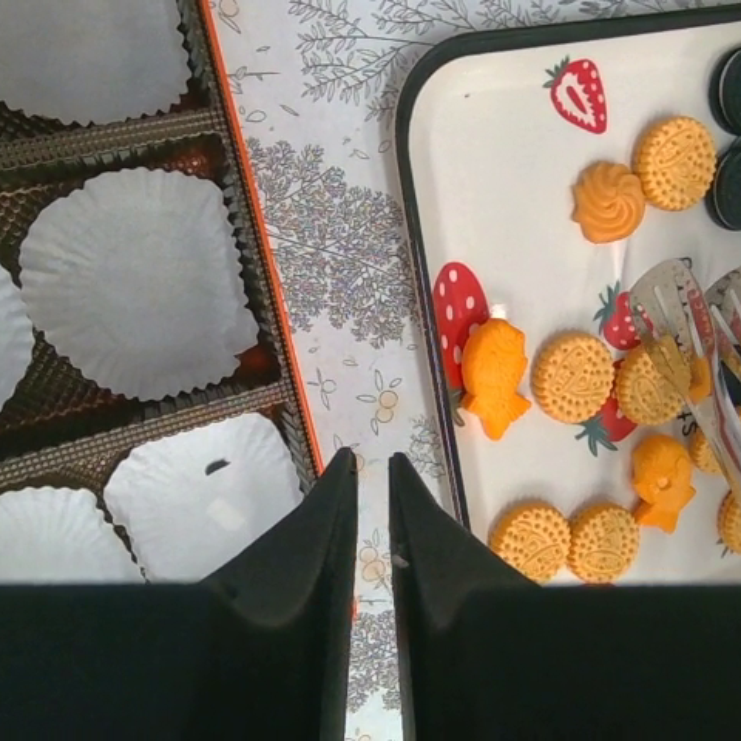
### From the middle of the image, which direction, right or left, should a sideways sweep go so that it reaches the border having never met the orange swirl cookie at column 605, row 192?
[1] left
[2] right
[1]

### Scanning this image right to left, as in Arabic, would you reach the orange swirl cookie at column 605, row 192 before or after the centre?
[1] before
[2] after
[1]

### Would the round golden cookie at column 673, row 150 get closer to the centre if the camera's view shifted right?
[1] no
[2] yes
[2]

